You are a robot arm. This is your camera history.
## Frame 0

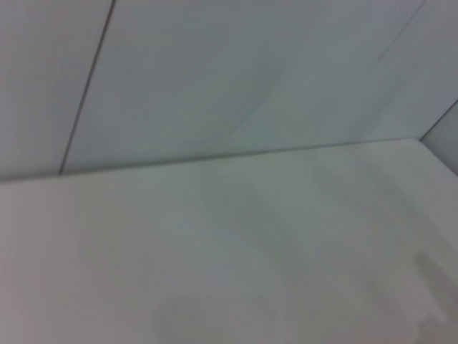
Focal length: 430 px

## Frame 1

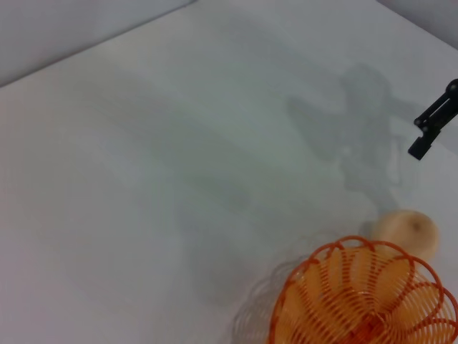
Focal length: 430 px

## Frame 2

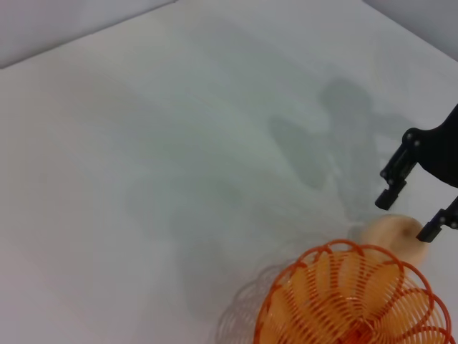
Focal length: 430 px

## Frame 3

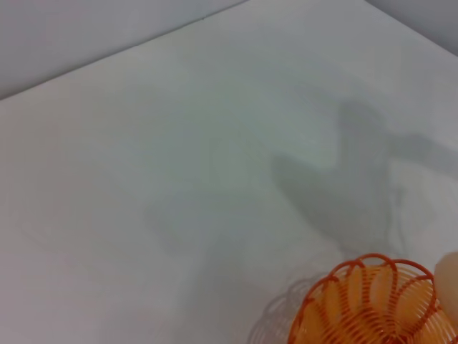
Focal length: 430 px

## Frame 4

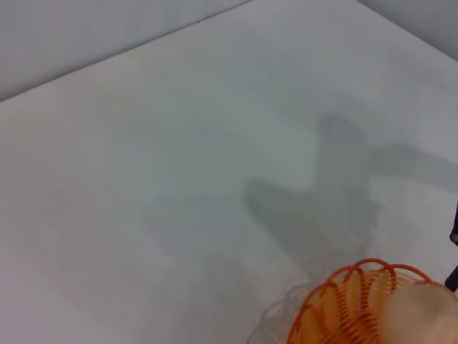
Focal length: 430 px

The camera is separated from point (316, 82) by 23.5 in.
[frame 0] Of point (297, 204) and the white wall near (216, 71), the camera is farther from point (297, 204).
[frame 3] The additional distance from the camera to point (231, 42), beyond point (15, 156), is 8.8 in.
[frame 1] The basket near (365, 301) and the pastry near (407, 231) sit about 3.7 in from each other.
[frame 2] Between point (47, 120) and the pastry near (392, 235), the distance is 13.0 in.
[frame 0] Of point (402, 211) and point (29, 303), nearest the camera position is point (29, 303).
